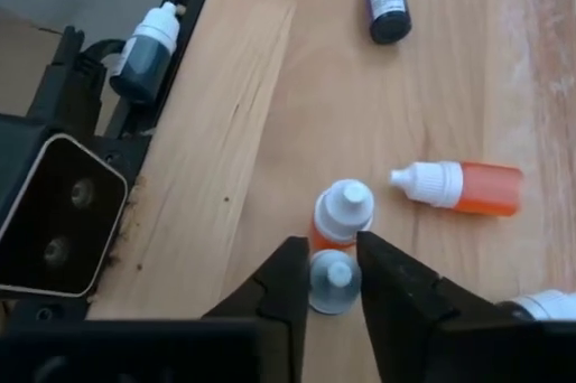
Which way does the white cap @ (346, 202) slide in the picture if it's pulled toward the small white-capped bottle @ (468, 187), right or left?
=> right
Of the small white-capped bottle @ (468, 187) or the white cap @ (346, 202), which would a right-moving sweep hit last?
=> the small white-capped bottle
